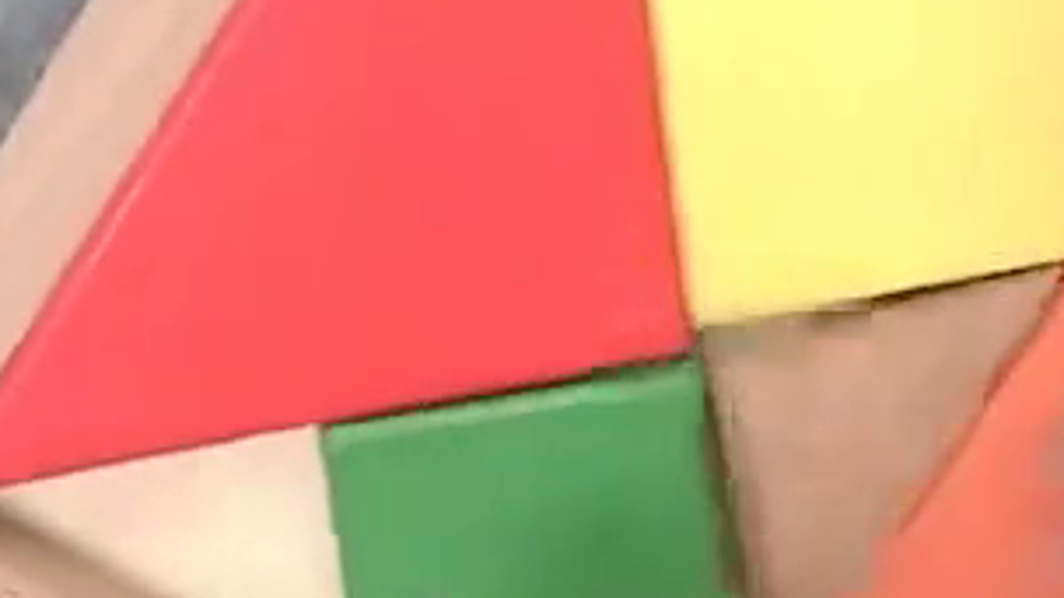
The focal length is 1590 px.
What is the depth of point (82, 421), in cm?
15.2
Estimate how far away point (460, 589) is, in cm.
16.2
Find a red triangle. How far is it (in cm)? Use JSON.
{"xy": [390, 204], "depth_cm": 15.0}
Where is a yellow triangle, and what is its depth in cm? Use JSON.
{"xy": [936, 75], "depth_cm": 15.4}
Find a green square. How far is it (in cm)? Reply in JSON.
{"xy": [540, 519], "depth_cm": 16.1}
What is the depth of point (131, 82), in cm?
14.4
